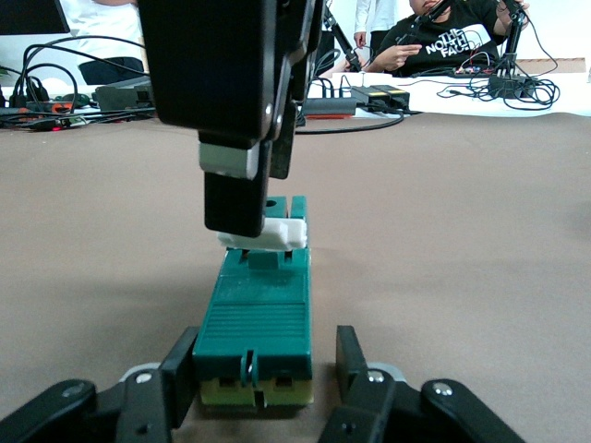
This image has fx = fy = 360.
Please identify which of the spot at pixel (175, 295) and the white handle located at (268, 235) is nearest the camera. -> the white handle located at (268, 235)
distance from camera to the spot at pixel (181, 403)? Measure in centimetres. A rough figure will do. -> 13 cm
Work out how far the spot at pixel (194, 212) is from the camera's viewpoint. Measure in centimetres. A rough figure will do. -> 30 cm
